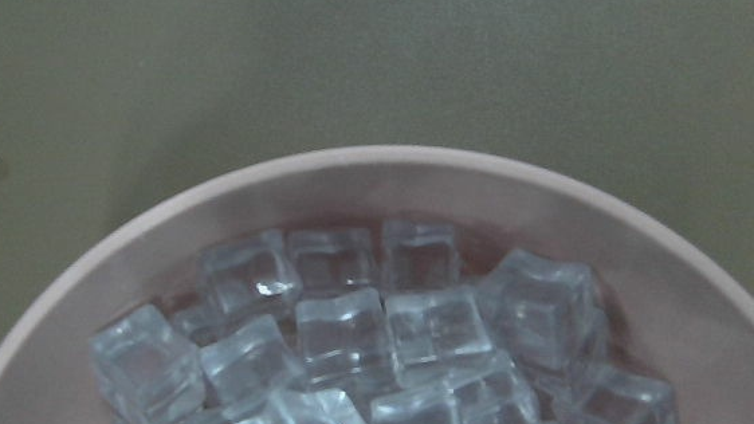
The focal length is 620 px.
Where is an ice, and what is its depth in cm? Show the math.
Location: (144, 362)
Edge pixels: (116, 322), (180, 417)
Size in pixels = sqrt((180 - 116)^2 + (417 - 322)^2) = 115 px
Actual size ≈ 3.0 cm
Depth = focal length * actual size / size in pixels = 620 * 3.0 / 115 = 16.2 cm
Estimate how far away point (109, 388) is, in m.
0.163
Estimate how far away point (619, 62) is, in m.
0.219
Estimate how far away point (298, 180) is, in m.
0.134
